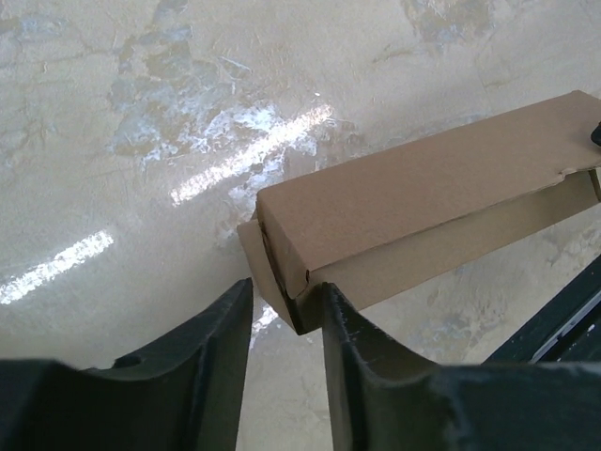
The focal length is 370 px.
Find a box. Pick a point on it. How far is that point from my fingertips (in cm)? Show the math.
Where the fingertips would meet: at (286, 289), depth ≈ 14.8 cm
Box: at (374, 225), depth ≈ 14.1 cm
Forward = object depth - fingertip depth = 14.1 - 14.8 = -0.7 cm
Right of the fingertips ≈ 3.4 cm
Down from the fingertips ≈ -2.6 cm
Total distance = sqrt(forward^2 + right^2 + down^2) = sqrt((-0.7)^2 + 3.4^2 + (-2.6)^2) = 4.3 cm
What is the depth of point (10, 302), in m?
0.20
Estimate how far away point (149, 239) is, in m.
0.22
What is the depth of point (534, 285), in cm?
29.4
